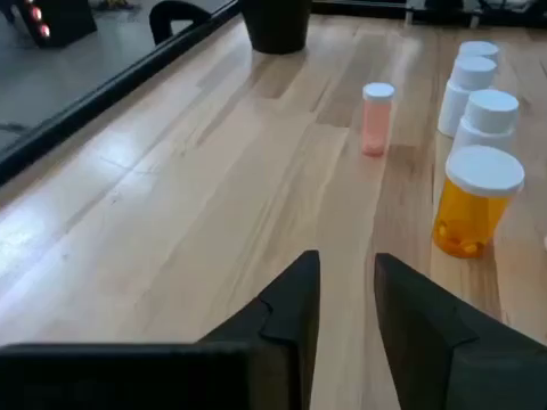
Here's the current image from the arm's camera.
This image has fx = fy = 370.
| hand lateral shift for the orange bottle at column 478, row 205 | Right: 3.3 inches |
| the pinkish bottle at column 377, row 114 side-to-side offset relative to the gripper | Right: 1.6 inches |
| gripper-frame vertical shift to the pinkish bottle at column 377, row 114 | Up: 0.9 inches |
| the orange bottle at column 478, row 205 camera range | 8.6 inches |
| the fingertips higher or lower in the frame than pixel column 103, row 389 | Higher |
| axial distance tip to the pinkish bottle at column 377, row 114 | 8.9 inches |
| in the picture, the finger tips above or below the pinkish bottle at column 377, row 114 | Below |
